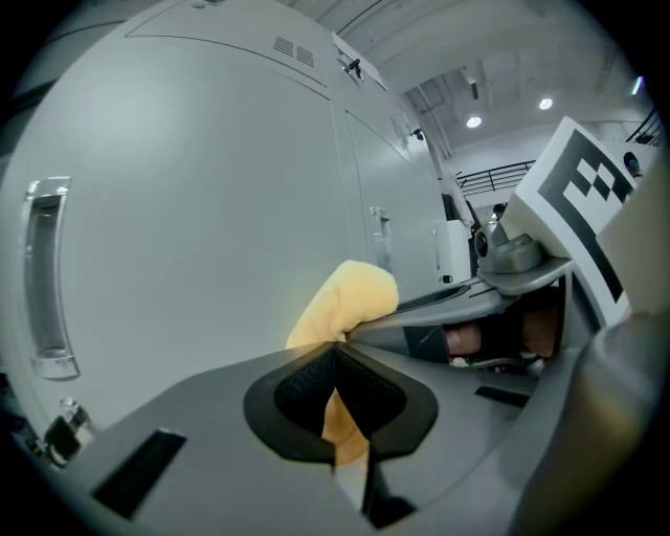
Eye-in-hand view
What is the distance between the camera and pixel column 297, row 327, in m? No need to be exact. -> 0.11 metres
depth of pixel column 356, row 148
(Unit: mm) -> 173 millimetres
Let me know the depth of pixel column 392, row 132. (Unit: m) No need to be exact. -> 0.27 metres
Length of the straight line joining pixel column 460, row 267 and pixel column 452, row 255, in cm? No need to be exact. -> 6 centimetres
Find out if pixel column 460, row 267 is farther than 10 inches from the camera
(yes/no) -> yes
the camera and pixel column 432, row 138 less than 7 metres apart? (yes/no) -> yes
